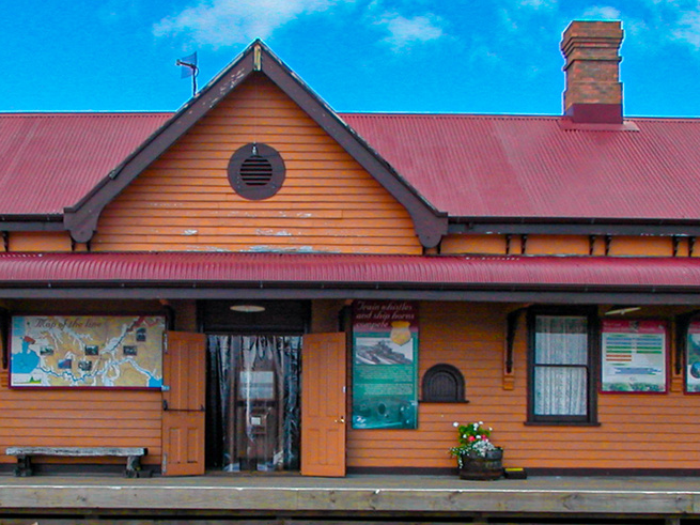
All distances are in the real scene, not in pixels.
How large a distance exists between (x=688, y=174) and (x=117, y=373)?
985 cm

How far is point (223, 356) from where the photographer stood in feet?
39.4

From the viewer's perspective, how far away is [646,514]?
10.0 metres

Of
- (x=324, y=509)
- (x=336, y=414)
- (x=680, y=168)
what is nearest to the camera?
(x=324, y=509)

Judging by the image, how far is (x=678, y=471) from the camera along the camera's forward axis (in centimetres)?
1244

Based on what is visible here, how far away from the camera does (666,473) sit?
1239 cm

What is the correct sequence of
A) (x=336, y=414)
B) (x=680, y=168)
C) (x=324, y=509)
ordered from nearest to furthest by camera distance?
(x=324, y=509) → (x=336, y=414) → (x=680, y=168)

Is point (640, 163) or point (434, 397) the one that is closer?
point (434, 397)

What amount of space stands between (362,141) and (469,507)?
17.5ft

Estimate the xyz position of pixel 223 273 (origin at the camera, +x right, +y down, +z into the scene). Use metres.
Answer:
(-1.69, 0.16, 10.94)

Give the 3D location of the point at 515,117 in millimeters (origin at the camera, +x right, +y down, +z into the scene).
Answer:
(3066, -2701, 16701)

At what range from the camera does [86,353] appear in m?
11.7

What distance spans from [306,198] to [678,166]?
665cm

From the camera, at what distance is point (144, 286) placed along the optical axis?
10608mm

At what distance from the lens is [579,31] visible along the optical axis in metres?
16.8

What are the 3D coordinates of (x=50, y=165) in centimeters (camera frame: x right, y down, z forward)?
(-511, -164, 1394)

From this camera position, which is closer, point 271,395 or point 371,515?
point 371,515

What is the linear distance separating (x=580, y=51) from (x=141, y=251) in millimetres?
9558

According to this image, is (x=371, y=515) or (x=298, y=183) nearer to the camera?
(x=371, y=515)

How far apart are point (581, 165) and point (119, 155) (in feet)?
26.0

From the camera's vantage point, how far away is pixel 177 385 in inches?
451

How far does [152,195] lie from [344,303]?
323cm

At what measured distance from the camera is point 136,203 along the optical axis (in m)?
12.1
